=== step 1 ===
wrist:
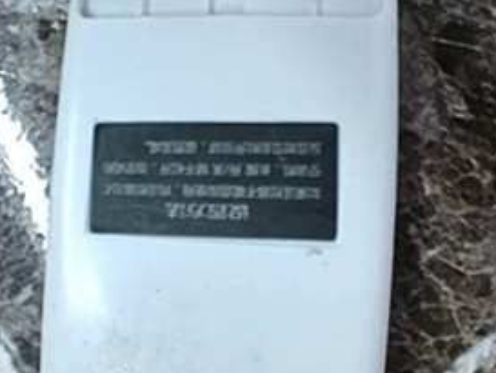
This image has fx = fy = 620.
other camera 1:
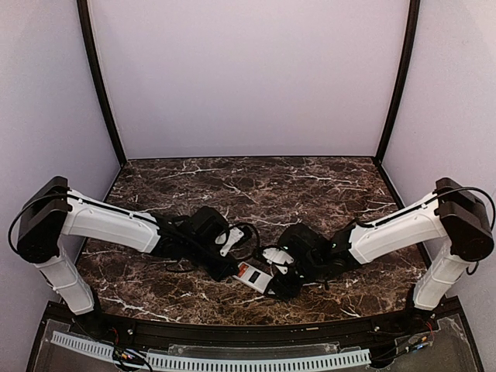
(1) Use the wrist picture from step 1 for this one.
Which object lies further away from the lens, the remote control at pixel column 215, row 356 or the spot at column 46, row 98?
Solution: The spot at column 46, row 98.
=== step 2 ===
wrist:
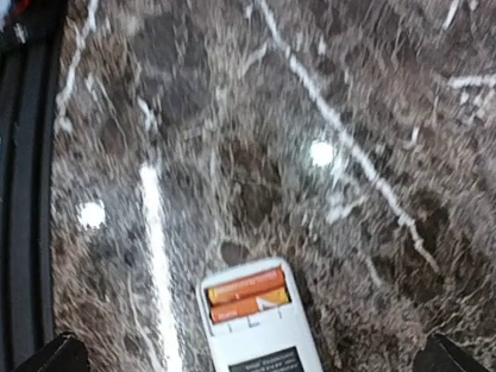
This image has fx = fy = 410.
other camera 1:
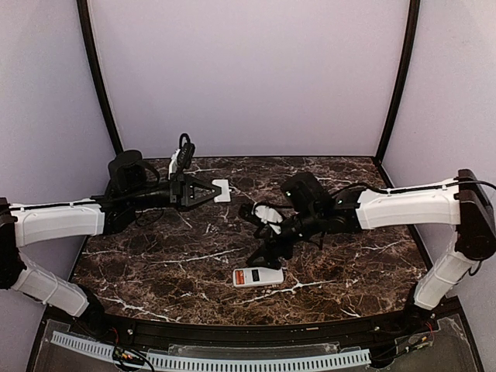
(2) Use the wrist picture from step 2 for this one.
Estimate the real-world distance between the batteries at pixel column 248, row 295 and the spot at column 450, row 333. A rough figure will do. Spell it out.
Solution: Five inches.
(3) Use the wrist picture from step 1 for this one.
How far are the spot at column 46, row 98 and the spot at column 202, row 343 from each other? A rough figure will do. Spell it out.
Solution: Two inches.
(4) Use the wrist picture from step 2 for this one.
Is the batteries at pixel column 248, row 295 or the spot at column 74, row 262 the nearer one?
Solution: The batteries at pixel column 248, row 295.
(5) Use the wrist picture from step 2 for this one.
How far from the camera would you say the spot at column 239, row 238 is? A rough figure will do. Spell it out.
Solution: Ten inches.
